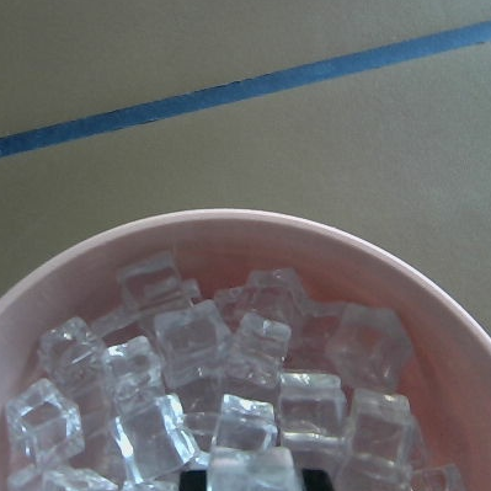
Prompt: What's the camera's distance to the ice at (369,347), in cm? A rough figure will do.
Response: 21

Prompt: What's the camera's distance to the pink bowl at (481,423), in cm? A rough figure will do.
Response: 19

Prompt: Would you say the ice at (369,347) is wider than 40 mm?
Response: No

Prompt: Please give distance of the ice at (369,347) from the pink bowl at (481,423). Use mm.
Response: 43

